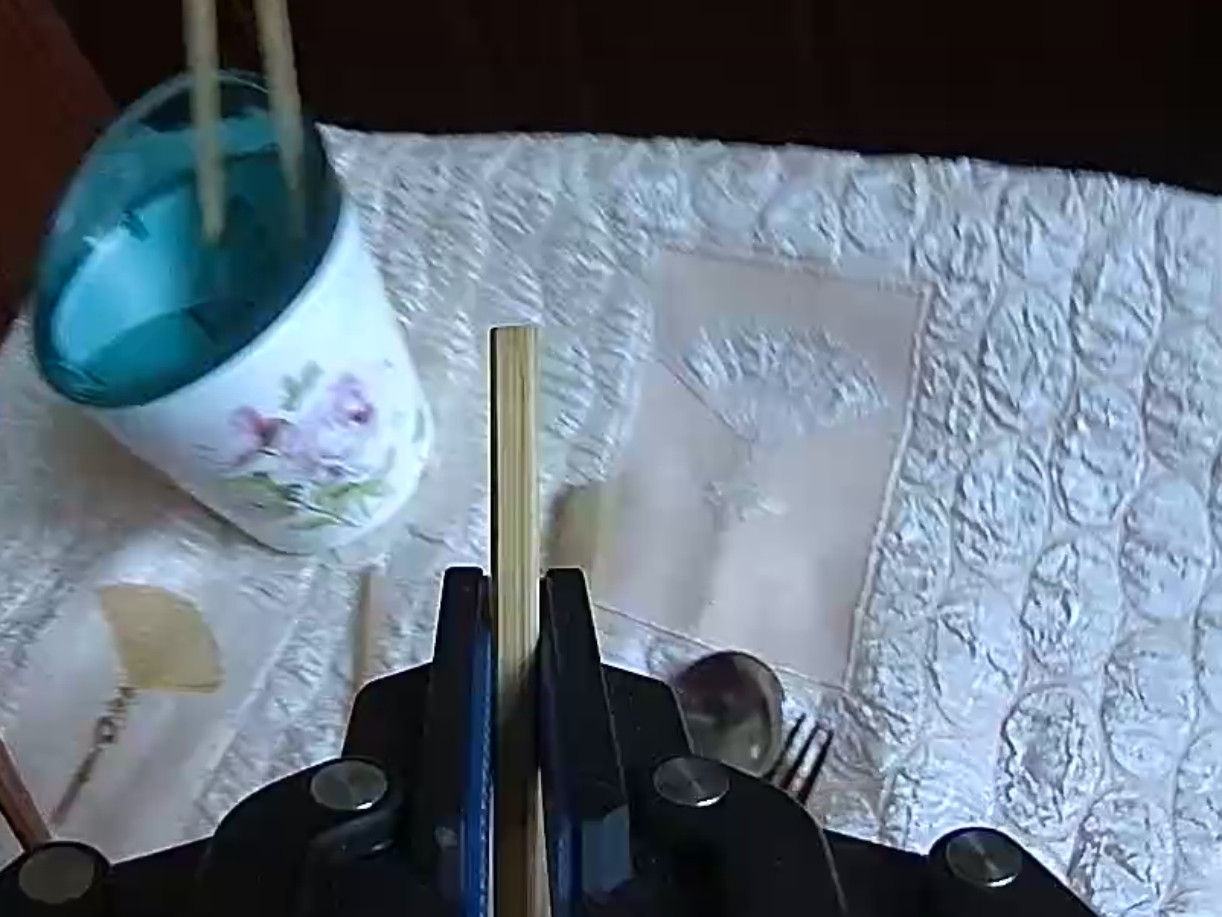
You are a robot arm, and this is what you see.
1. A vertical line starts at the photo's centre and slides sideways. To reach a side edge without ever crossing the cup, which way should it slide, right or left?
A) left
B) right
B
2. If the cup were knocked straight sideways toward the closer of the photo's left and right edges, which edge would it head for, left or right?
A) left
B) right
A
